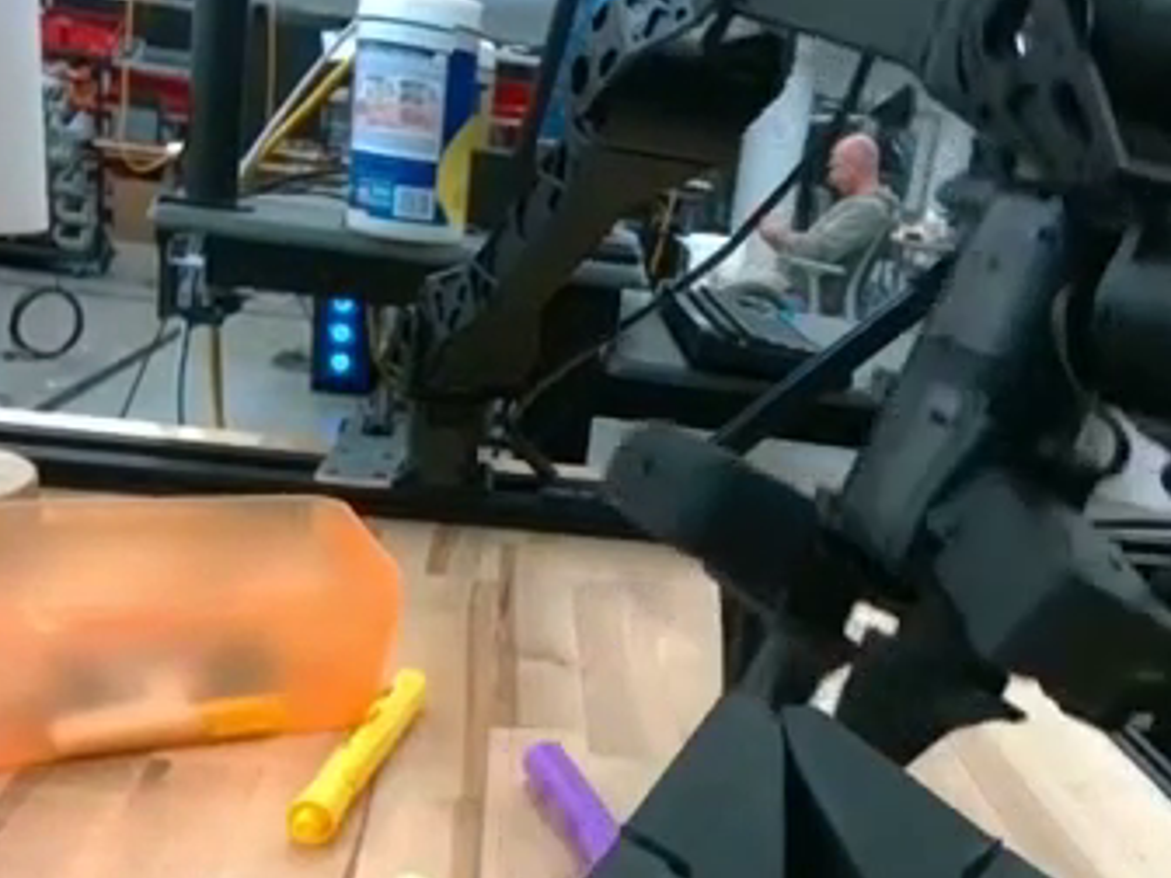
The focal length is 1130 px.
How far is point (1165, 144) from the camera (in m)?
0.29
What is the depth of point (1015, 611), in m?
0.28
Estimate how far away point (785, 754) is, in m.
0.09
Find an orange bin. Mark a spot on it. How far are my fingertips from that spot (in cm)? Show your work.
Where the fingertips would meet: at (790, 753), depth ≈ 11.0 cm
Orange bin: at (113, 625), depth ≈ 42.0 cm
Forward = object depth - fingertip depth = 42.0 - 11.0 = 31.0 cm
Right of the fingertips ≈ -22.4 cm
Down from the fingertips ≈ 0.7 cm
Distance = sqrt(forward^2 + right^2 + down^2) = sqrt(31.0^2 + (-22.4)^2 + 0.7^2) = 38.3 cm
